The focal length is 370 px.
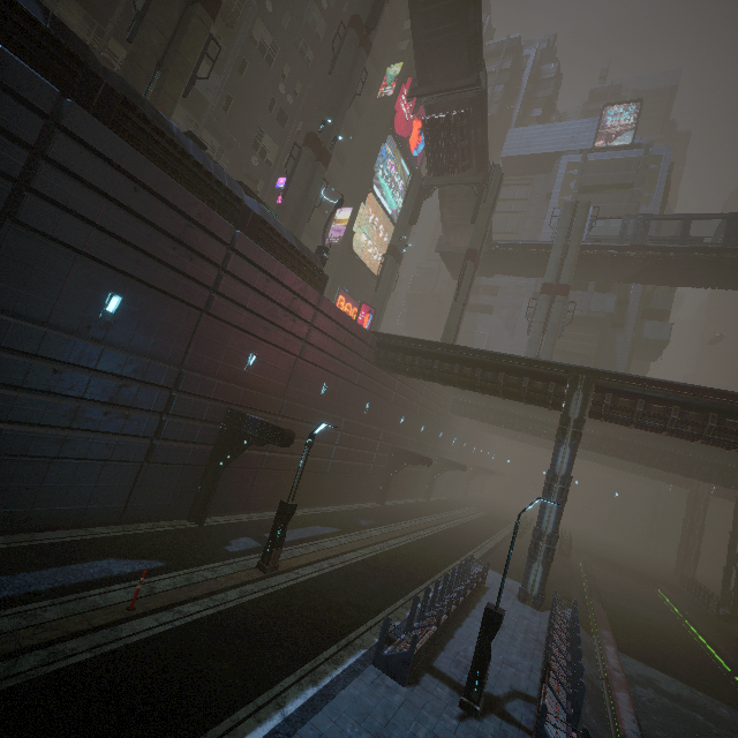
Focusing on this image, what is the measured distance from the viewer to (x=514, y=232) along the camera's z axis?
53.9 metres

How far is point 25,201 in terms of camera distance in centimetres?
949

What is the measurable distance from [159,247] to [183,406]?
5.89 m

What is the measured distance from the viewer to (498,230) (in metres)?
55.1

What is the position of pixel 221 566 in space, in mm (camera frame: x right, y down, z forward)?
(-5024, 6758, 12609)

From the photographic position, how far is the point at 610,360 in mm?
40750

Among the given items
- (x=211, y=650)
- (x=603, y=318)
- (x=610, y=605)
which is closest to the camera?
(x=211, y=650)

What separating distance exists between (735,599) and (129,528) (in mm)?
42004

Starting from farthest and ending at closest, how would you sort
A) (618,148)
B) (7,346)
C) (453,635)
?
(618,148) → (453,635) → (7,346)

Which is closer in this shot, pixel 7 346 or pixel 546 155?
pixel 7 346

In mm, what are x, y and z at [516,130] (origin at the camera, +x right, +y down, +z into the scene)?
(22661, -36702, 56875)

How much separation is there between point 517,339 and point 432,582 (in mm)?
35386

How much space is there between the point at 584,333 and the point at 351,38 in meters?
36.2

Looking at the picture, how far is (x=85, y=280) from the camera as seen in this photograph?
11086 millimetres

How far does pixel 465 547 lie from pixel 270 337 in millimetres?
19733

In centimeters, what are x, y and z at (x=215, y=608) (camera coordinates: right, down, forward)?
(-428, 665, 1026)

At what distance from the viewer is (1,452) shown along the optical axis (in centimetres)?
1006

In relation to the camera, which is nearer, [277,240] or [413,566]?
[277,240]

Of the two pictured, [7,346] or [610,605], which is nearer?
[7,346]

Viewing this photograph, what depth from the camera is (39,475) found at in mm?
11062

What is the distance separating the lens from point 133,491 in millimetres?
13547

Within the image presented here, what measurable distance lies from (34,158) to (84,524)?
11.1 metres

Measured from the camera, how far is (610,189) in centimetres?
4606
